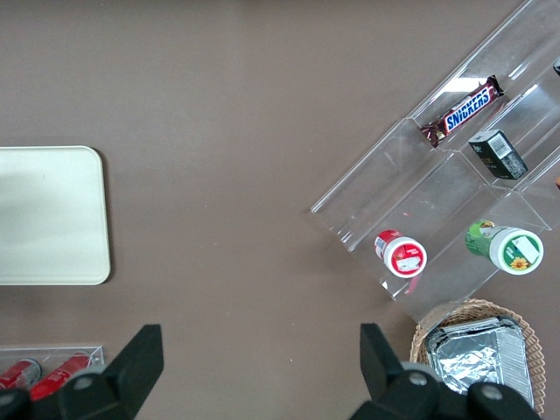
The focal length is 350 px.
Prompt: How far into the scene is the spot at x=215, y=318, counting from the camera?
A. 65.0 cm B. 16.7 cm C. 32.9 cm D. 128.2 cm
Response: A.

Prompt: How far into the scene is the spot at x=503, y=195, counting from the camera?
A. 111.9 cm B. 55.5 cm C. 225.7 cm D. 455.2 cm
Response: B.

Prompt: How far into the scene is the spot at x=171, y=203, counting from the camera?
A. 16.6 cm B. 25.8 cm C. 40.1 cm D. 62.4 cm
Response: D.

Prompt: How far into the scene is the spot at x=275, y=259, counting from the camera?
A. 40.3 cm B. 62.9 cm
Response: B.

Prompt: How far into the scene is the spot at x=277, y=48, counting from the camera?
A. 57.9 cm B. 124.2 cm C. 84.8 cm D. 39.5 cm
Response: A.

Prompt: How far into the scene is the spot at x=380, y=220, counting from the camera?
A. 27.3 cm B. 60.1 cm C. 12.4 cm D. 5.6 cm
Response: B.

